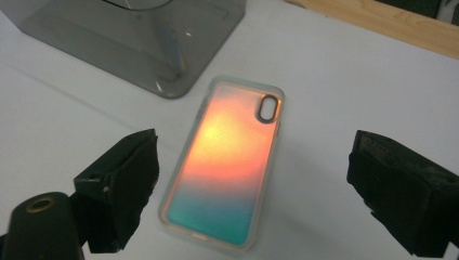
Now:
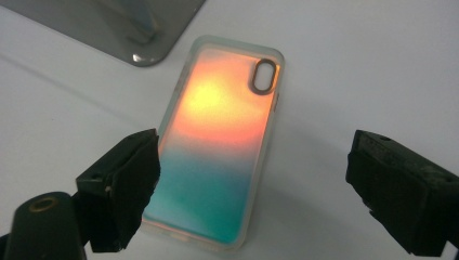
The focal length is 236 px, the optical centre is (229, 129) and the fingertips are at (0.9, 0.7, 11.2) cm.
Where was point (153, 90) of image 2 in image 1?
[177, 118]
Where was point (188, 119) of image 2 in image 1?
[206, 142]
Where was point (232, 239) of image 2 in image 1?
[242, 242]
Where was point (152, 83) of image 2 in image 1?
[177, 112]
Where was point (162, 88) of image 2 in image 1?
[185, 116]
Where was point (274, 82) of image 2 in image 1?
[276, 113]
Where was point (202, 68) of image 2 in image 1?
[218, 101]
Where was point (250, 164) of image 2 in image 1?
[257, 180]
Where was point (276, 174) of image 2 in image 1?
[279, 196]
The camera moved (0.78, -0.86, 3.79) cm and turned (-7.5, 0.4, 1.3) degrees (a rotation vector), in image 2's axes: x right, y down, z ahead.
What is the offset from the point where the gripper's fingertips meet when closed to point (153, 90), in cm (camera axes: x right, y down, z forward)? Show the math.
In image 1: (177, 118)
Lens distortion: small
With the camera's turn undone = (177, 118) rotated by (7.5, -0.4, -1.3) degrees = (174, 88)
Shift in x = 174 - 153 = 21 px
Pixels from centre = 174 - 229 = -55 px
Depth = (focal length * move right - pixels from centre * move ahead) / shift = (236 * 0.78 - (-55) * 3.79) / 21 = (184.08 - (-208.45)) / 21 = 392.53 / 21 = 18.7 cm
Right of the camera = (x - centre x) * depth / focal length = (153 - 229) * 18.7 / 236 = -6.0 cm
Down from the camera = (y - centre y) * depth / focal length = (90 - 129) * 18.7 / 236 = -3.1 cm
From the fingertips = (right, down, depth) - fingertips = (-6.0, -3.1, 18.7) - (0.9, 0.7, 11.2) = (-6.9, -3.8, 7.5) cm
Between the fingers? no
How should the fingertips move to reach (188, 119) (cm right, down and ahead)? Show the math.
In image 1: (206, 142)
Lens distortion: small
With the camera's turn undone = (206, 142) rotated by (7.5, -0.4, -1.3) degrees = (204, 112)
Shift in x = 204 - 188 = 16 px
Pixels from centre = 204 - 229 = -25 px
Depth = (focal length * move right - pixels from centre * move ahead) / shift = (236 * 0.78 - (-25) * 3.79) / 16 = (184.08 - (-94.75)) / 16 = 278.83 / 16 = 17.4 cm
Right of the camera = (x - centre x) * depth / focal length = (188 - 229) * 17.4 / 236 = -3.0 cm
Down from the camera = (y - centre y) * depth / focal length = (119 - 129) * 17.4 / 236 = -0.7 cm
From the fingertips = (right, down, depth) - fingertips = (-3.0, -0.7, 17.4) - (0.9, 0.7, 11.2) = (-3.9, -1.4, 6.2) cm
Between the fingers? no
